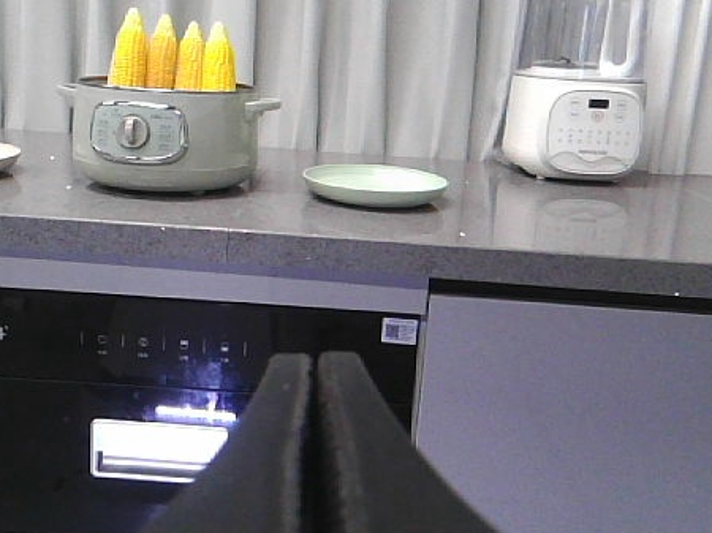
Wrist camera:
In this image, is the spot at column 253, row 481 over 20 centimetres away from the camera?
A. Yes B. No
B
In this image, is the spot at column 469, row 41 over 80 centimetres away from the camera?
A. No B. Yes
B
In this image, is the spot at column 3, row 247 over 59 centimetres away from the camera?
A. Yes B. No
A
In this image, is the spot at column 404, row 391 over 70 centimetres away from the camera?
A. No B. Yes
B
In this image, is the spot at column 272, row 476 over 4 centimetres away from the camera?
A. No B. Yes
B
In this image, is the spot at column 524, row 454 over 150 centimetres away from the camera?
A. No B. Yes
A
